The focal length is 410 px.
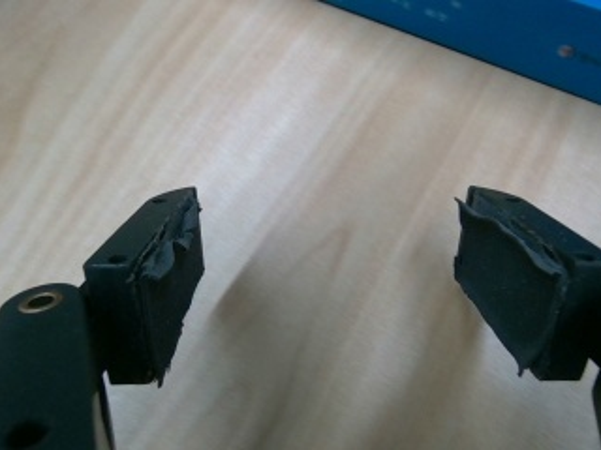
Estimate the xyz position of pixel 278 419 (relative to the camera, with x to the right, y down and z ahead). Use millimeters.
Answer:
(-5, 47, 99)

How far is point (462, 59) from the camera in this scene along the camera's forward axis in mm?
136

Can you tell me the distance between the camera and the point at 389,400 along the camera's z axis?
0.098 m

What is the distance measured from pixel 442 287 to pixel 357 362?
0.030m

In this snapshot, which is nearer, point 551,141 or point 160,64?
point 551,141

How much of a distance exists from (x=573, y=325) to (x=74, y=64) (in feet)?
0.569

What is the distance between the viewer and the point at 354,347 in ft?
0.340

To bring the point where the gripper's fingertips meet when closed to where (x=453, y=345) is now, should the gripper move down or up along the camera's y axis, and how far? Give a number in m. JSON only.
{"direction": "down", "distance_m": 0.028}

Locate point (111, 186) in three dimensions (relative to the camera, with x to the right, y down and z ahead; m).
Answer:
(-0.060, -0.012, 0.129)

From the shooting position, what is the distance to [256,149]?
0.130 m

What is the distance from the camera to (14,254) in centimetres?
12.3

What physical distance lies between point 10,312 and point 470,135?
122 millimetres

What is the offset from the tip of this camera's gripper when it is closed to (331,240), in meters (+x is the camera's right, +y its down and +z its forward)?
(-0.002, 0.002, 0.004)

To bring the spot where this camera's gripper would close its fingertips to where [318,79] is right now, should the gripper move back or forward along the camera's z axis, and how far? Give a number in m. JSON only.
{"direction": "forward", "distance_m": 0.027}

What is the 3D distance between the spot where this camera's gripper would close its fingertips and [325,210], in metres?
0.010

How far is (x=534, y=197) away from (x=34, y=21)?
7.68 inches

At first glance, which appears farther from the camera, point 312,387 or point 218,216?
point 218,216

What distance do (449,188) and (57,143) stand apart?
12.9cm

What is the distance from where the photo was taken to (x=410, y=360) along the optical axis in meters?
0.101

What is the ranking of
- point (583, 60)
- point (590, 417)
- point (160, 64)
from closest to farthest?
point (590, 417)
point (583, 60)
point (160, 64)

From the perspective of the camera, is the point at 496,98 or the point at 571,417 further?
the point at 496,98

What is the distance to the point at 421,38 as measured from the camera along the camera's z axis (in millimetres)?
141

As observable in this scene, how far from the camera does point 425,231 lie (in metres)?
0.114

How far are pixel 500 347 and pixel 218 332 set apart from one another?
72mm

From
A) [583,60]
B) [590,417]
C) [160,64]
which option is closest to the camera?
[590,417]

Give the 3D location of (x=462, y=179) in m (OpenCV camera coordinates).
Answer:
(0.048, -0.014, 0.119)

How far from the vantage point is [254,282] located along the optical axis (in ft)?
0.370
